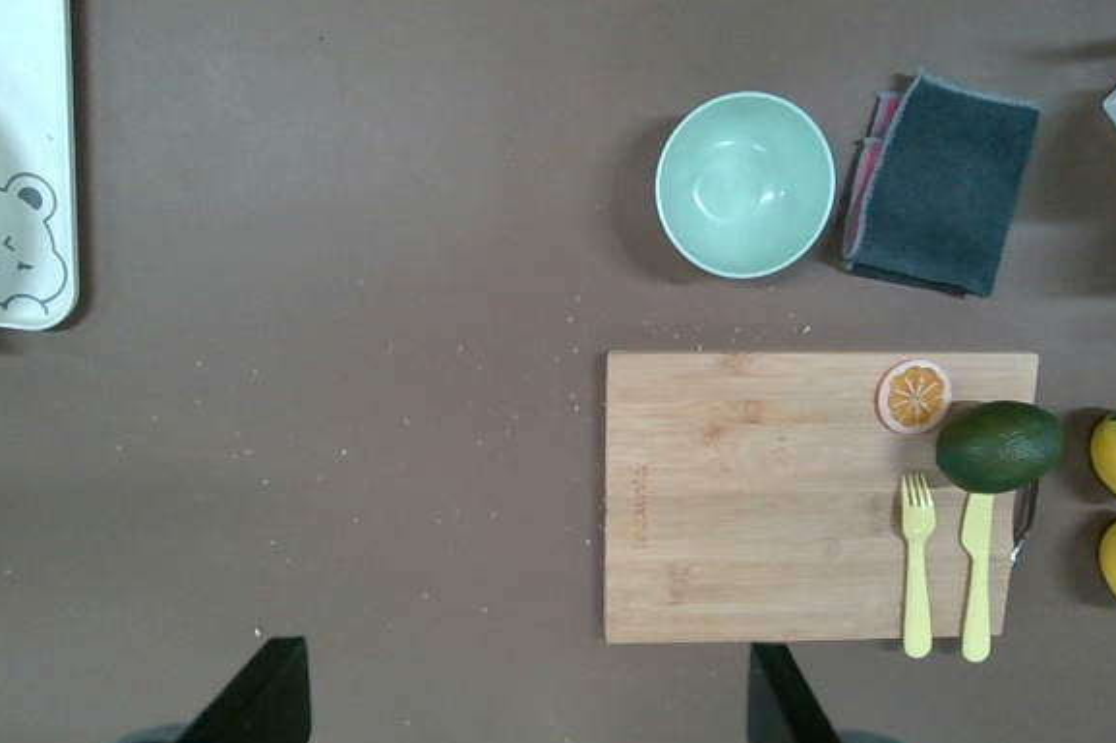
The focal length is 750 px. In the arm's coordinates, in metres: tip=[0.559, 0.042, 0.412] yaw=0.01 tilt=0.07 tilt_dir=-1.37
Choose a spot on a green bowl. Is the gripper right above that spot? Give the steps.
Green bowl: pixel (745, 167)
Where the gripper would land: (558, 367)
Gap right in the image ≈ 0.134 m
Gap up in the image ≈ 0.144 m
Image right, in the arm's axes = (cos(yaw), sin(yaw)) = (cos(0.01), sin(0.01)) = (1.000, 0.010)
Image up, in the arm's axes = (-sin(yaw), cos(yaw)) = (-0.010, 1.000)
Move = gap right * image right + gap up * image up = 0.134 * (1.000, 0.010) + 0.144 * (-0.010, 1.000) = (0.133, 0.145) m
Target = tip + move = (0.559, 0.042) + (0.133, 0.145) = (0.692, 0.187) m
Length of the move = sqrt(0.133^2 + 0.145^2) = 0.197 m
Lined up (within 0.02 m)? 0.197 >= 0.02, so no
